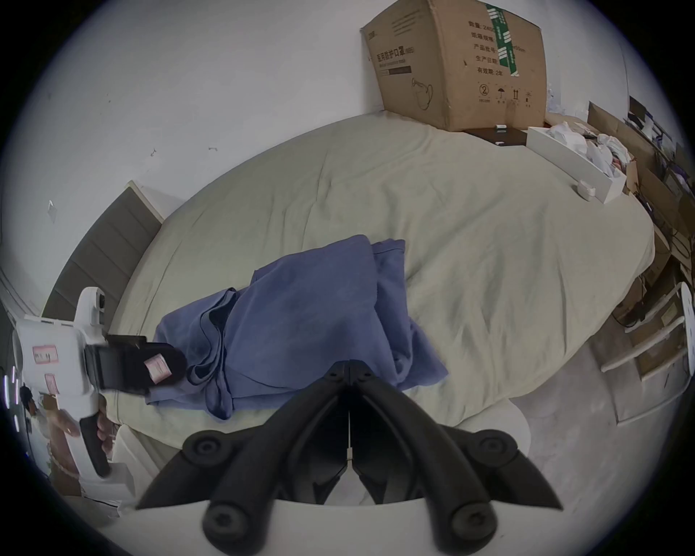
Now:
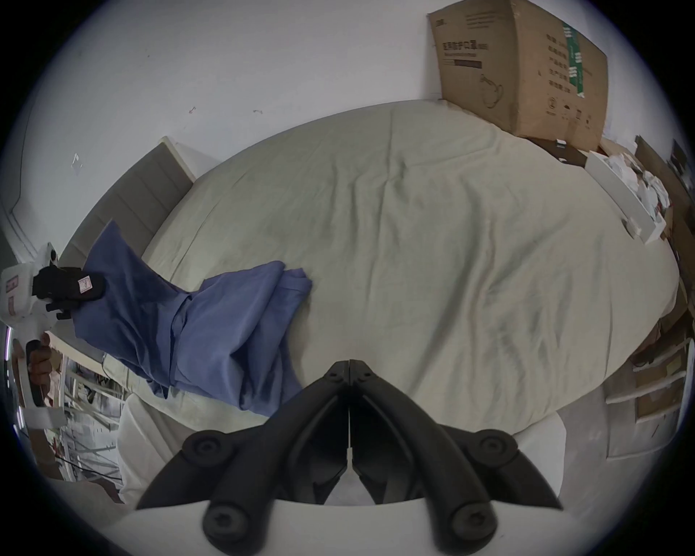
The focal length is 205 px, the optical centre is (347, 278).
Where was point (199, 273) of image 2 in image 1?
[167, 309]
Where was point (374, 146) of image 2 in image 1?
[310, 169]
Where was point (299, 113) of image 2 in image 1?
[251, 145]
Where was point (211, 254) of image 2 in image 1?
[175, 291]
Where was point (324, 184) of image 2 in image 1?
[263, 214]
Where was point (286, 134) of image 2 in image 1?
[240, 167]
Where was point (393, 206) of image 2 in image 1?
[316, 224]
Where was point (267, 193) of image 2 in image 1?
[219, 229]
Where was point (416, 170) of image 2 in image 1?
[341, 186]
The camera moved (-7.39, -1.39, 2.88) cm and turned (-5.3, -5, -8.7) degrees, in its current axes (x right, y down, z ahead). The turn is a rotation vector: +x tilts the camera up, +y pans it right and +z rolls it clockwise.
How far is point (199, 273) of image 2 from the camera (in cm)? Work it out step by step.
Same point in image 1: (167, 309)
Lens distortion: too large to triangulate
Depth ≈ 33.9 cm
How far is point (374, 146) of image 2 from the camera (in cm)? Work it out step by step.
Same point in image 1: (310, 169)
Lens distortion: too large to triangulate
Depth ≈ 43.1 cm
